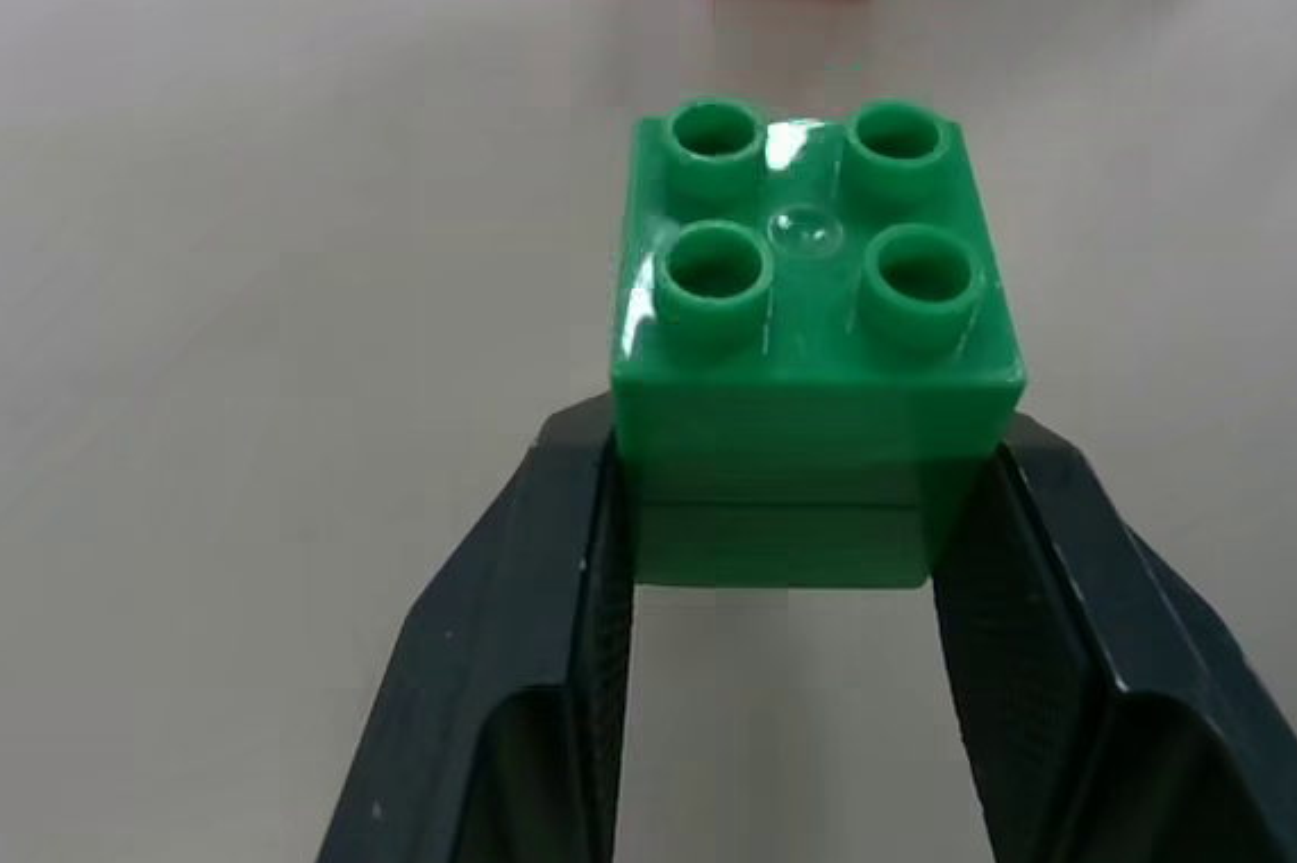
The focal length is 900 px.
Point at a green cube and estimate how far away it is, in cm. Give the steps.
Location: (818, 366)
Endpoints: (614, 342), (1016, 342)
Size in the image = 1016 - 614 = 402 px
Real size ≈ 3.3 cm
Depth = focal length × real size / size in the image = 900 × 3.3 / 402 = 7.4 cm
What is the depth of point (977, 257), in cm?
7.3
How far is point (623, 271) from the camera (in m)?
0.080
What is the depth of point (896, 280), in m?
0.077
